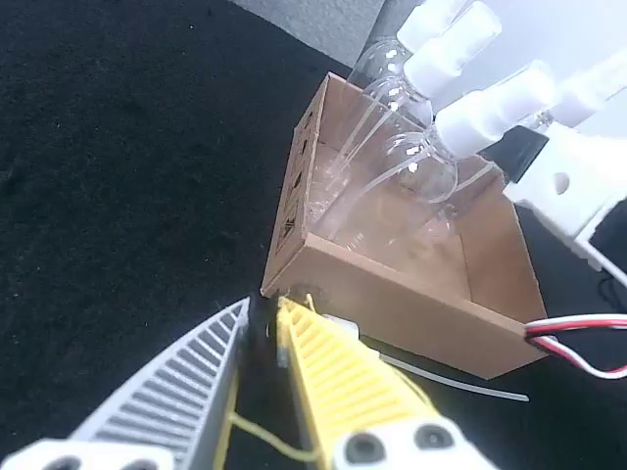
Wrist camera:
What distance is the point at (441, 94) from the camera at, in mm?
Close to 228 millimetres.
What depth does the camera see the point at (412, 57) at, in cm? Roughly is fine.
That's 23 centimetres.
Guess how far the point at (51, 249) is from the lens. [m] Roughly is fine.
About 0.20 metres from the camera.
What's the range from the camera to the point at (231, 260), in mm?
Somewhere near 237 millimetres.
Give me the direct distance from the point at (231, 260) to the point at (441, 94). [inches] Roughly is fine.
I'd say 5 inches.
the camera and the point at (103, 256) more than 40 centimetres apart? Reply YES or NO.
NO
